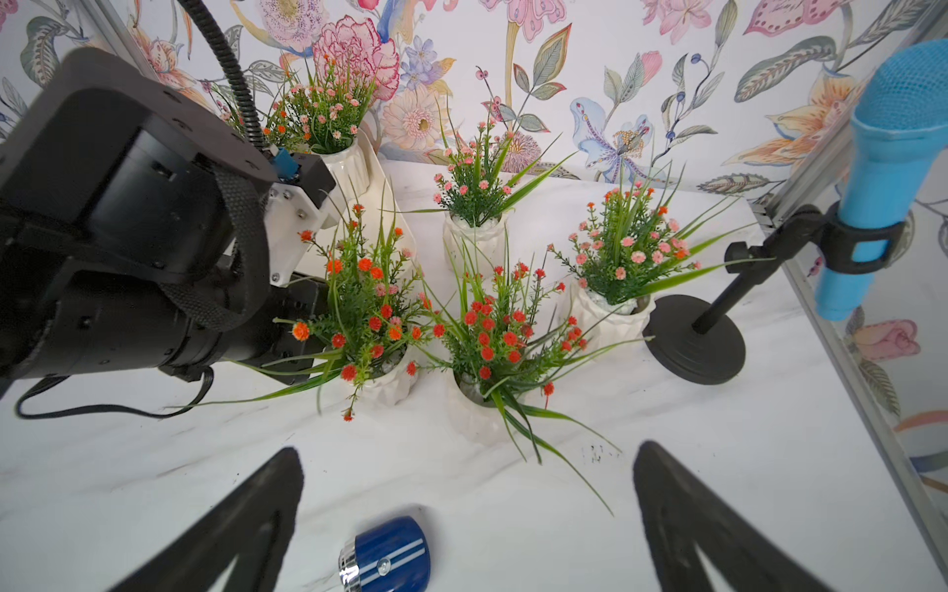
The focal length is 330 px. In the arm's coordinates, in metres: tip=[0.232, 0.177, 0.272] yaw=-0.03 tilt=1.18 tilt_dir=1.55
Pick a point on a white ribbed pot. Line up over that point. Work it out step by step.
White ribbed pot: at (482, 239)
Where the gripper would land: (472, 555)
Gap right in the image: about 0.017 m
Gap up in the image: about 0.292 m
Image right, in the arm's axes = (cos(yaw), sin(yaw)) = (cos(-0.03), sin(-0.03)) = (1.000, -0.030)
Image up, in the arm's axes = (-sin(yaw), cos(yaw)) = (0.030, 1.000)
Move = gap right * image right + gap up * image up = 0.017 * (1.000, -0.030) + 0.292 * (0.030, 1.000) = (0.026, 0.291) m
Target = tip + move = (0.232, 0.177) + (0.026, 0.291) = (0.258, 0.468) m
Distance to move = sqrt(0.026^2 + 0.291^2) = 0.292 m
Lined up before moving (within 0.02 m)? 0.292 >= 0.02, so no
